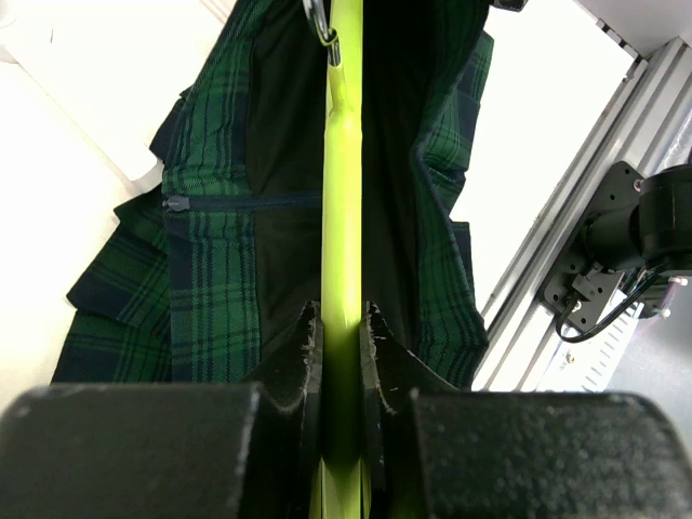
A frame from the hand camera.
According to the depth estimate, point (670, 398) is 454mm from the camera.
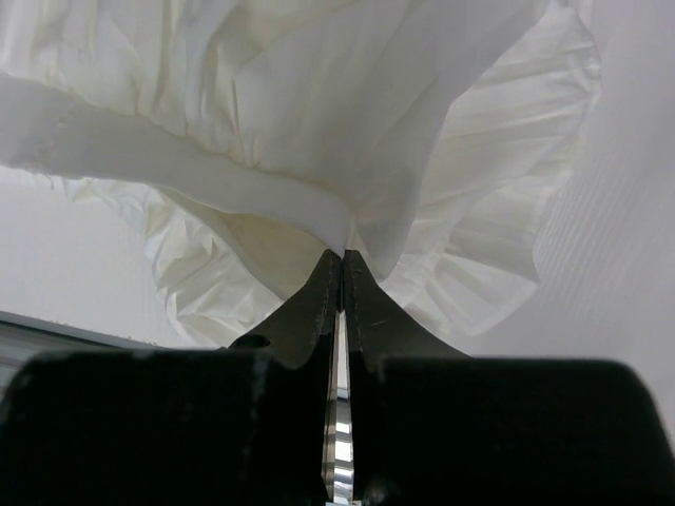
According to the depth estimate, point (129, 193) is 233mm from the camera.
